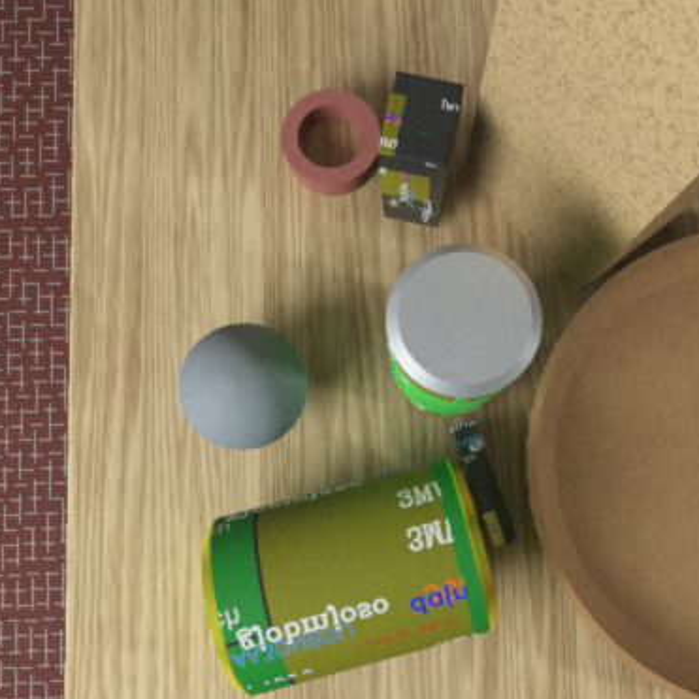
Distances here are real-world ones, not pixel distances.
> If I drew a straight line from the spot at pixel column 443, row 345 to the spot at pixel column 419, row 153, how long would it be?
~4 inches
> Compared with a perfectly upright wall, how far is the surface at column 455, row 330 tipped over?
~90°
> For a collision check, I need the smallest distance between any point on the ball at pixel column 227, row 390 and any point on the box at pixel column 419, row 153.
~3 inches
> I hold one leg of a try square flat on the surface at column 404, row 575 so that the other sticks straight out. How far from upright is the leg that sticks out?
~3°
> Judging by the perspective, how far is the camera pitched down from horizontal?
~82°
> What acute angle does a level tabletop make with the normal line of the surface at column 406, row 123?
~90°
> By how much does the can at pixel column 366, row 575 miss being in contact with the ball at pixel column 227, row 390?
~1 inch
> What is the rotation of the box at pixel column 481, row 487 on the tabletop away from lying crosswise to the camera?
~72°
